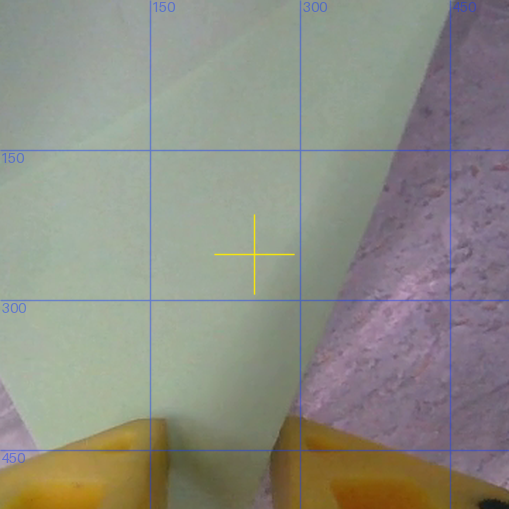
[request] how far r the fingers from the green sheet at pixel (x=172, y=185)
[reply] 4.6 cm
